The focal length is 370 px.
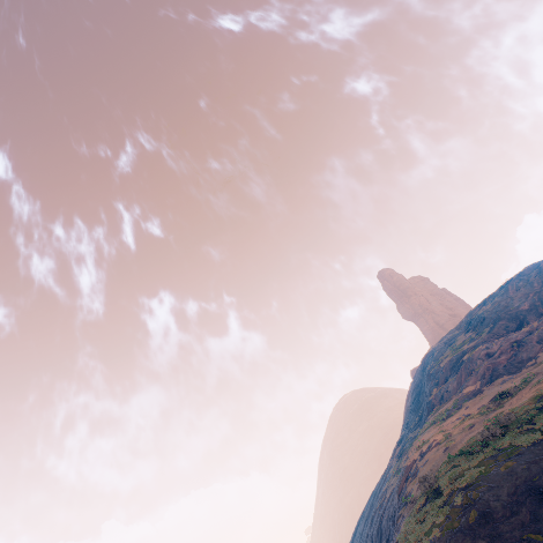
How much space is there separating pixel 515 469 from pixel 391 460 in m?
43.6

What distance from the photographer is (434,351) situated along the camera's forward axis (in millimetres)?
63364

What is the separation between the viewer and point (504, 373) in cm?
3729

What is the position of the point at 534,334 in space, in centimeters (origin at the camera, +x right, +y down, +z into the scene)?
(2615, 659, 3994)

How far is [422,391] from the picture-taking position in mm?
60731

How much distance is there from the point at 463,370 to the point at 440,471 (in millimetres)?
26468

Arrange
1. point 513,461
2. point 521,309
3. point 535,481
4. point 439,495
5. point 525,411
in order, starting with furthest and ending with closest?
point 521,309 → point 525,411 → point 439,495 → point 513,461 → point 535,481

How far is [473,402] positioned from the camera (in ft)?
115

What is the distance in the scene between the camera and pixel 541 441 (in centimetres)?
1735

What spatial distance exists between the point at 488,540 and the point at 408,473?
16.6 metres

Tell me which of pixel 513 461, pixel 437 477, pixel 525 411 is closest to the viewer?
pixel 513 461

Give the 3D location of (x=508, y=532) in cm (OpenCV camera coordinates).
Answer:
(822, 922, 1353)

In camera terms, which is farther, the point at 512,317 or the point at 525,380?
the point at 512,317

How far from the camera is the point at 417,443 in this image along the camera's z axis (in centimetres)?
3468

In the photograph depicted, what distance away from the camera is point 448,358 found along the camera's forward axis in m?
52.0

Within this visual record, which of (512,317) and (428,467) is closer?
(428,467)

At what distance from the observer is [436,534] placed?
1522 centimetres

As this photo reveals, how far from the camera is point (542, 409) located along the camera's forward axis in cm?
2116

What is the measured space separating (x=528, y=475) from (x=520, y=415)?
7445 millimetres

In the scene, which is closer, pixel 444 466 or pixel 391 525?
pixel 444 466

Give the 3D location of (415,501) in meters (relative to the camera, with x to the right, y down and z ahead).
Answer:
(7.89, 12.99, 21.08)

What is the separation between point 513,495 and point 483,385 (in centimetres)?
2562

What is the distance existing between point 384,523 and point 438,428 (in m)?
9.90
